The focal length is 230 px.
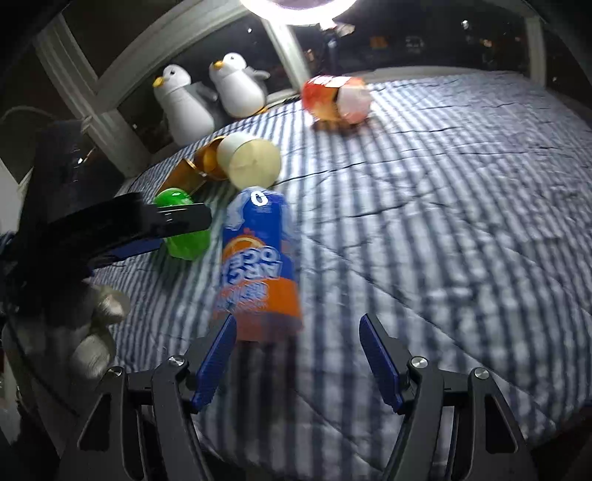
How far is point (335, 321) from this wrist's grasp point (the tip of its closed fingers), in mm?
51

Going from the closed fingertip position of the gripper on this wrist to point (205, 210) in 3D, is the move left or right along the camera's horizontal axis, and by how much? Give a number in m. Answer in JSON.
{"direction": "left", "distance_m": 0.061}

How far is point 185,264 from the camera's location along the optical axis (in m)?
0.27

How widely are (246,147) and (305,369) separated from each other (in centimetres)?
24.2

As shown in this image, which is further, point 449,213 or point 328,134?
point 328,134

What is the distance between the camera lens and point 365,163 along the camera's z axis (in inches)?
10.09

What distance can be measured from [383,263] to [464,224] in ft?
0.30

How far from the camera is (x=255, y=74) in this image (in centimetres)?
45.6

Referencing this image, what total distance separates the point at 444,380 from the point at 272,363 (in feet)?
0.45

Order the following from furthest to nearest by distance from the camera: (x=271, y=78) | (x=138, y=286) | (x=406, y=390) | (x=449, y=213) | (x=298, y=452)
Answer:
1. (x=271, y=78)
2. (x=138, y=286)
3. (x=449, y=213)
4. (x=298, y=452)
5. (x=406, y=390)

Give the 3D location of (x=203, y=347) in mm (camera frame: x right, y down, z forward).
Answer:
(-38, 38, 83)

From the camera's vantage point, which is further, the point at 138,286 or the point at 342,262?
the point at 138,286

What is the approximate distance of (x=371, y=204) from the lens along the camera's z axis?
21.9cm

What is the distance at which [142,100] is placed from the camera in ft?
1.78

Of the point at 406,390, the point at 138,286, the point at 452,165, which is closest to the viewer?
the point at 406,390

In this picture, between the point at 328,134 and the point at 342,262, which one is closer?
the point at 342,262

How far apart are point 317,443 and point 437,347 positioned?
111 mm

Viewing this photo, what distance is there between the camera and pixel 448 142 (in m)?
0.23

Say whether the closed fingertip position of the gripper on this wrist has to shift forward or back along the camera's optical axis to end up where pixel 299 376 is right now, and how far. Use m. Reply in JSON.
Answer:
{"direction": "forward", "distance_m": 0.027}

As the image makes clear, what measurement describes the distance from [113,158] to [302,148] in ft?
2.78

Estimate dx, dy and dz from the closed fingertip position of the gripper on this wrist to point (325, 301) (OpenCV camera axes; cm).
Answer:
(2.2, 0.0, 5.2)

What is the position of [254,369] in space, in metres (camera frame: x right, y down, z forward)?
(-0.035, 0.094, 0.170)

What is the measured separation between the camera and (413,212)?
0.20m

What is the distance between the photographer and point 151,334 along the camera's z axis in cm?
22.8

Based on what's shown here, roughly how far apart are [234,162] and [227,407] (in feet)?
0.85

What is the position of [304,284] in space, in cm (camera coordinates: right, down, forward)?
(0.7, 2.5, 19.7)

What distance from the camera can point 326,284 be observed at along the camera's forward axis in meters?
0.19
